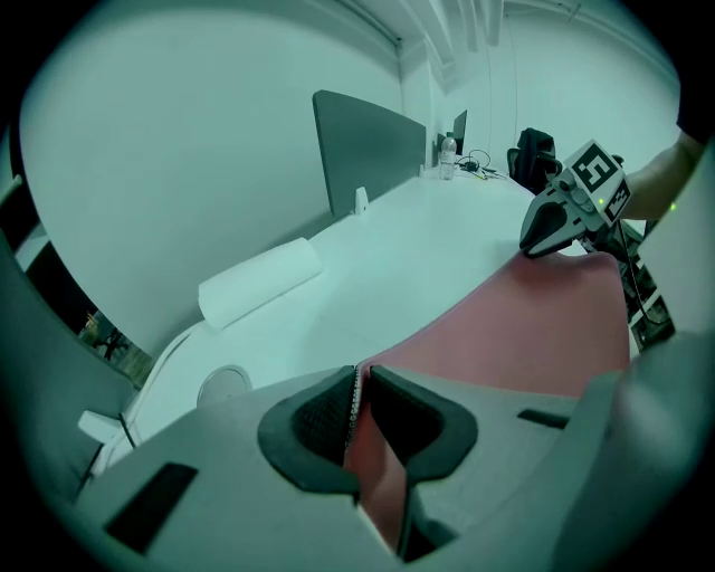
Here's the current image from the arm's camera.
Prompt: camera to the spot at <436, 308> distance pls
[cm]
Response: Depth: 16.7cm.

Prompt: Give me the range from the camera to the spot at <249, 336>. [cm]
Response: Looks like 15.9cm.

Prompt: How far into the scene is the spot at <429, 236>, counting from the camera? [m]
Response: It's 0.278m away.

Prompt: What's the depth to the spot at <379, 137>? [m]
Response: The depth is 0.352m.

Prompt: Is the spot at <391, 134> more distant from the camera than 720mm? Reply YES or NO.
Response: NO

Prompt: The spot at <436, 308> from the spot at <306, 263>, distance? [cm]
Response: ~16.1cm

